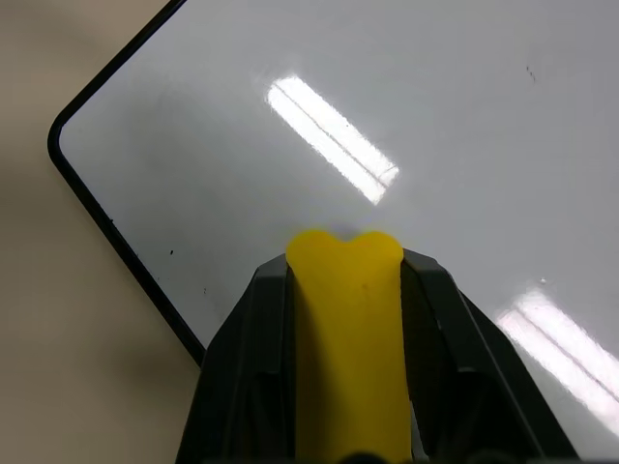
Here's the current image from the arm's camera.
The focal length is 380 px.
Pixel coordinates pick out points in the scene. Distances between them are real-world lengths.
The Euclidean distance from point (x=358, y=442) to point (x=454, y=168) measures 8 cm.
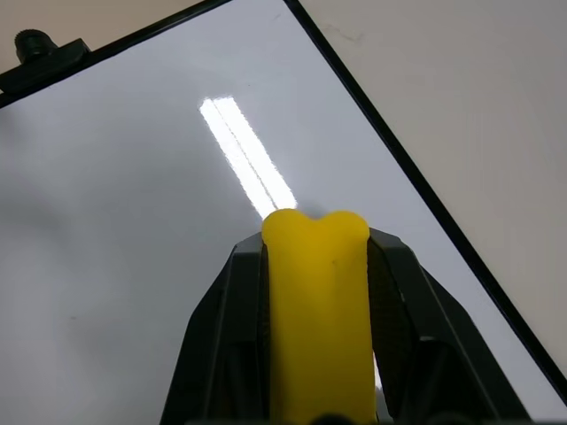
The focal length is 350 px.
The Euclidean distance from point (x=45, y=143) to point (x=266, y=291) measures 10 cm.
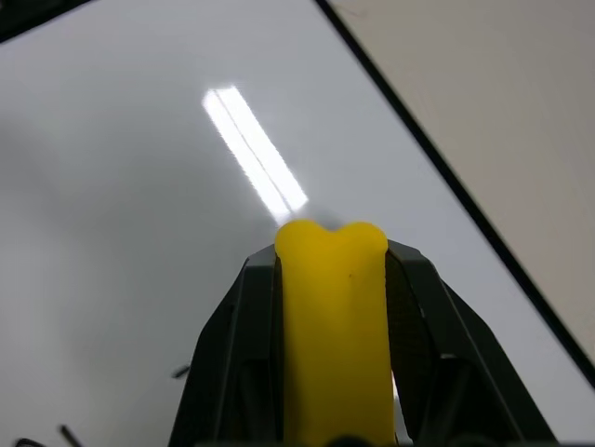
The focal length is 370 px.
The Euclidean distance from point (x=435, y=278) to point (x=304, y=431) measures 4 cm.
